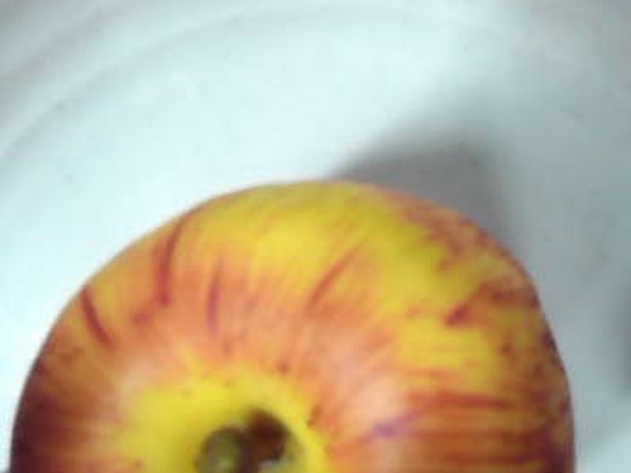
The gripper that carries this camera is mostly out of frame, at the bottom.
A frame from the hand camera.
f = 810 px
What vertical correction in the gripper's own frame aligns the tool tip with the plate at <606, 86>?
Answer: Up 2.2 inches.
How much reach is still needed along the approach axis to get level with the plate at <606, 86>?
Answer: 1.0 inches.
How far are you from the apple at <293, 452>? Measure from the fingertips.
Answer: 1.9 inches.
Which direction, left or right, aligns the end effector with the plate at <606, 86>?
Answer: Right.
